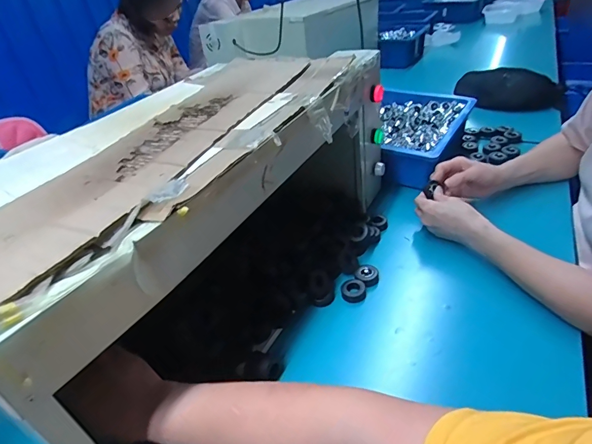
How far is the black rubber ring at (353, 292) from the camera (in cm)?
60.8
